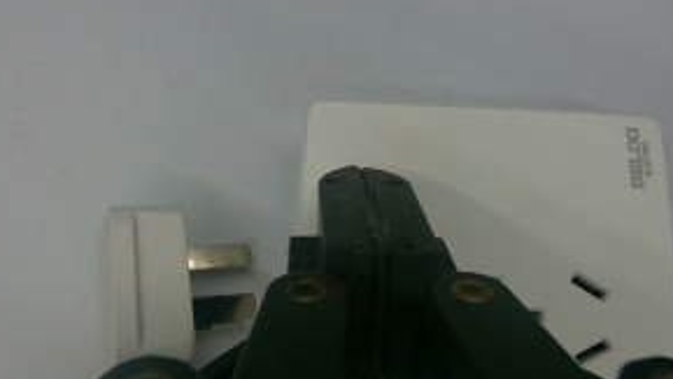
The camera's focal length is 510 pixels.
Prompt: Pick the farther one: the spot at (466,366) or the white power strip at (522,182).
Response: the white power strip at (522,182)

Prompt: What depth does the camera see the spot at (355,66) at?
Response: 149 mm

Prompt: Is the camera closer to the spot at (464,187) than to the spot at (45,177)?
Response: yes

Prompt: Can you tell how far the spot at (294,84) is from the camera?
Response: 148 mm

Prompt: Estimate depth: the spot at (574,129).
Response: 120 mm

Prompt: depth of the spot at (327,329)
Response: 65 mm

Prompt: how far apart the spot at (294,84) and the spot at (327,329)
Response: 97 mm

